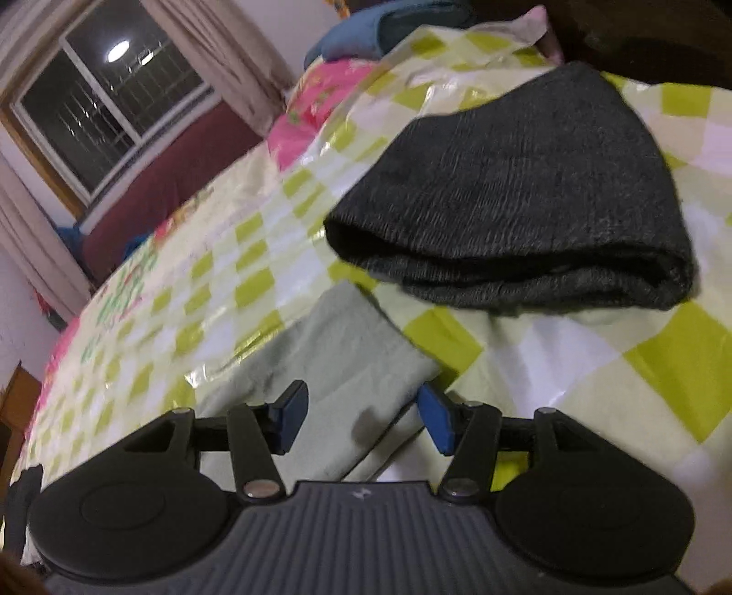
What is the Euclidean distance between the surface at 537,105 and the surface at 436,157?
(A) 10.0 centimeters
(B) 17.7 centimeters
A
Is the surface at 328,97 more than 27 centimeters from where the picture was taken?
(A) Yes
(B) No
A
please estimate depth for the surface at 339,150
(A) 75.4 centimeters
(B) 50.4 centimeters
B
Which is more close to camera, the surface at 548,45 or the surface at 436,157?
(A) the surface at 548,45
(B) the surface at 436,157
B
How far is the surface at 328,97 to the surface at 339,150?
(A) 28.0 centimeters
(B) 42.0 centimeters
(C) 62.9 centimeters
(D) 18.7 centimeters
D
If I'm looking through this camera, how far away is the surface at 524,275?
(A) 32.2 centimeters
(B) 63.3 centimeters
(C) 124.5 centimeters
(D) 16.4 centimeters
D
